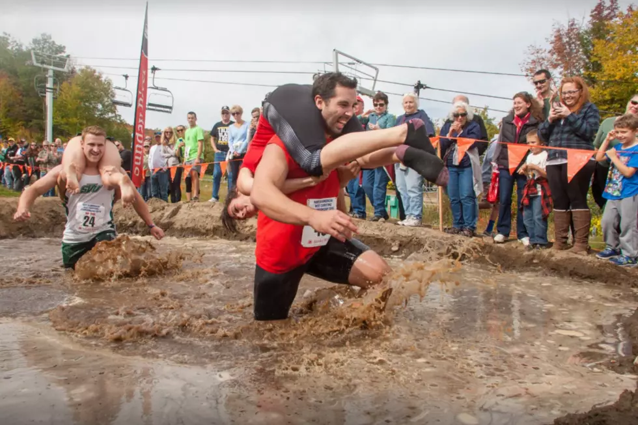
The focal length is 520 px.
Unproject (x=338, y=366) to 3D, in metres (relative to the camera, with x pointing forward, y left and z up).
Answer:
(3.07, -0.11, -0.92)

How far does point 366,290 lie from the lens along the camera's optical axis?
3705 millimetres

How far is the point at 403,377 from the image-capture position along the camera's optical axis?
2916mm

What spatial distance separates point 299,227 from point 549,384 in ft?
5.77

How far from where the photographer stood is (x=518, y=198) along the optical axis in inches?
269

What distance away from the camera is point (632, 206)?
5.45 metres

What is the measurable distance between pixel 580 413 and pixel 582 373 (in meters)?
0.75

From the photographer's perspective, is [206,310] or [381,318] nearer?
[381,318]

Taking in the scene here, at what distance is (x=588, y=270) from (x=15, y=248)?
8276 millimetres

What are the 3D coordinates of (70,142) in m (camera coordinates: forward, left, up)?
(5.75, 2.77, 0.78)

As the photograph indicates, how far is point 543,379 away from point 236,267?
442cm

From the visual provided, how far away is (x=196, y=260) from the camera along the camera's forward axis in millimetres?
7074

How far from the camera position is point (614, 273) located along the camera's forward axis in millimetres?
5555

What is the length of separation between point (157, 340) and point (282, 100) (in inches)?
73.8

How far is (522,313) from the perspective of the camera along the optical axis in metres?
4.38

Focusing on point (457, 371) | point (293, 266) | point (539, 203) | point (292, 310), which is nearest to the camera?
point (457, 371)

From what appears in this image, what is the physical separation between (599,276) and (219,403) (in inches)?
186

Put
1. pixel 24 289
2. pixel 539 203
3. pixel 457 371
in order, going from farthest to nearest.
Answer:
pixel 539 203 > pixel 24 289 > pixel 457 371

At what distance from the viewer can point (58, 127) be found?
1996 inches

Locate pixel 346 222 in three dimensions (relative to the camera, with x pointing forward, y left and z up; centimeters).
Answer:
(270, -14, -5)

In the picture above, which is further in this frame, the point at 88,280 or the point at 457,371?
the point at 88,280

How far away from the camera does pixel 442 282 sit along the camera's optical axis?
12.3 feet

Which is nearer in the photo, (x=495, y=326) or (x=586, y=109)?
(x=495, y=326)
